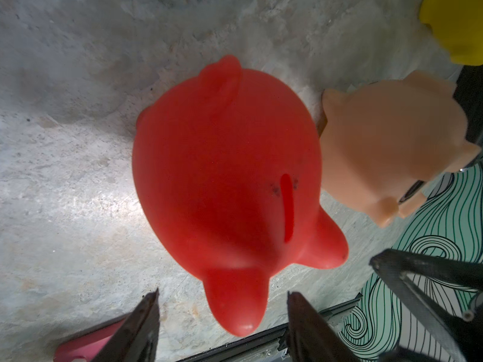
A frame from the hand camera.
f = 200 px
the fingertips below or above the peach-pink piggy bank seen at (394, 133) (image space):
below
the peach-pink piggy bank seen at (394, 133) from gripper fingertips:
166 millimetres
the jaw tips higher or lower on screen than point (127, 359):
higher
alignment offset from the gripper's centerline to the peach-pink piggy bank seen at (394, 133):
130 millimetres right, 51 millimetres up
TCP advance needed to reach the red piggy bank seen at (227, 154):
15 millimetres
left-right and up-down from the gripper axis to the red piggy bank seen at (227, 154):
2 millimetres right, 62 millimetres up
